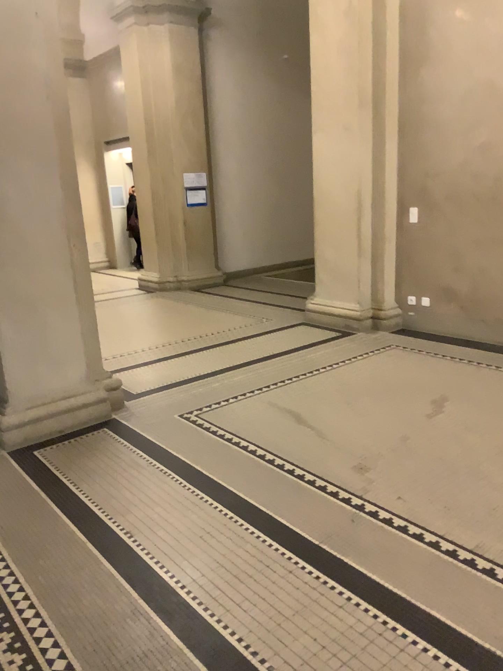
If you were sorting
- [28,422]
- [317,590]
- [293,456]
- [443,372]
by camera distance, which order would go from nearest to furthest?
1. [317,590]
2. [293,456]
3. [28,422]
4. [443,372]

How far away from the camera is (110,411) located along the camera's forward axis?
387 cm

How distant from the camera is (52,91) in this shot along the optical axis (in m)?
3.32

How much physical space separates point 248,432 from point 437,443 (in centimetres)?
113

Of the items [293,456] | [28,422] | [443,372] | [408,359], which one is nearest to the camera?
[293,456]

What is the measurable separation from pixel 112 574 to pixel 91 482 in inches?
31.8

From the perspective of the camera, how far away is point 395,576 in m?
2.12

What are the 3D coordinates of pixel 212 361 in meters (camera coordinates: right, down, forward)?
(-0.33, 0.29, 4.82)

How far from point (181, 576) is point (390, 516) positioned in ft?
3.22

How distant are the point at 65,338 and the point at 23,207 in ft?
2.88

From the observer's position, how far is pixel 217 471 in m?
3.01

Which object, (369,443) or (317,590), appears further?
(369,443)

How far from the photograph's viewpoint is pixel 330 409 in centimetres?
376

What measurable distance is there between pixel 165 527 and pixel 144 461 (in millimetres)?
720

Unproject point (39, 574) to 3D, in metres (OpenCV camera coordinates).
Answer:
(-0.85, 0.99, 2.23)

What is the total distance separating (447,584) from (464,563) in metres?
0.15

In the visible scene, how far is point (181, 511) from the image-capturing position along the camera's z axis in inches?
104

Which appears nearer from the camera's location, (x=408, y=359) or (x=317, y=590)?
(x=317, y=590)

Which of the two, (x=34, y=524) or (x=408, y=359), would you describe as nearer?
(x=34, y=524)

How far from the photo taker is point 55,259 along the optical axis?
139 inches

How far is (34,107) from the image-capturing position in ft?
10.8

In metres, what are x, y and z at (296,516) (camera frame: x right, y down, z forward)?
(0.21, 0.87, 2.55)

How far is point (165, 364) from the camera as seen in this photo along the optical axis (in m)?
4.82
